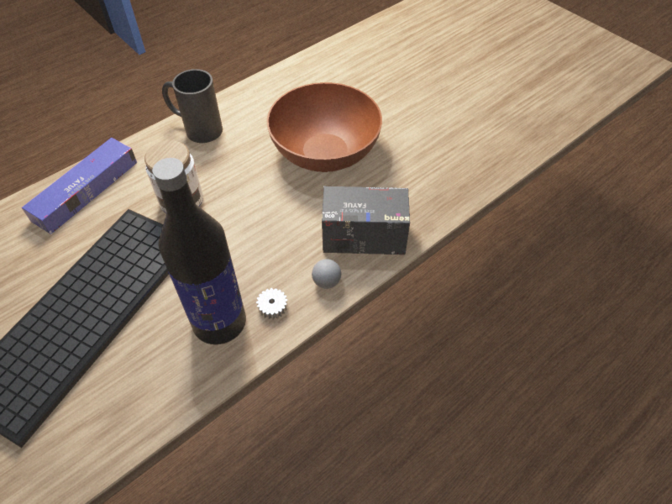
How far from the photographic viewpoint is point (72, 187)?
916mm

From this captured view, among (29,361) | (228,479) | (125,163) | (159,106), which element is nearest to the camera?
(29,361)

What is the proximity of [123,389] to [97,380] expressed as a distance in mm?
38

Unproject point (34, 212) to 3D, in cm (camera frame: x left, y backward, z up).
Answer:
(46.3, -88.5, 6.0)

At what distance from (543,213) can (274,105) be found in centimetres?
135.9

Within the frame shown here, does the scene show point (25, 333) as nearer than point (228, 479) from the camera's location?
Yes

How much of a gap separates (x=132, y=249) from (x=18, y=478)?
336 mm

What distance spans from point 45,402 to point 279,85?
0.699 metres

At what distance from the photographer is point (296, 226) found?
912 millimetres

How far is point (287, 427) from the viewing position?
1.588m

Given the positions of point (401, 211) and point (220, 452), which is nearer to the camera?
point (401, 211)

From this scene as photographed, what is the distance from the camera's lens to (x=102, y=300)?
81.4cm

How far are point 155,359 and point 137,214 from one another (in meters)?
0.254

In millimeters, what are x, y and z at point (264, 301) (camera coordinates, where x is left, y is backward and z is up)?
(101, -812, -69)

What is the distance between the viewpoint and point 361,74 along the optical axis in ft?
3.750

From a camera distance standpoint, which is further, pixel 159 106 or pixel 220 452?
pixel 159 106

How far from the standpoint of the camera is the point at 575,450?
5.072ft

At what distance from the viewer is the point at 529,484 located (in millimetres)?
1495

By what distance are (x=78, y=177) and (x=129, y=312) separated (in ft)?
0.892

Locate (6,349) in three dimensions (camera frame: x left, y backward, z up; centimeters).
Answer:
(44.0, -76.8, -13.1)

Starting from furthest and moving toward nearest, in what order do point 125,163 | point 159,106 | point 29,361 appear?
point 159,106 → point 125,163 → point 29,361

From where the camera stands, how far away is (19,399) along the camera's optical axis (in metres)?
0.726

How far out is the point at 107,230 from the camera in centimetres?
89.1
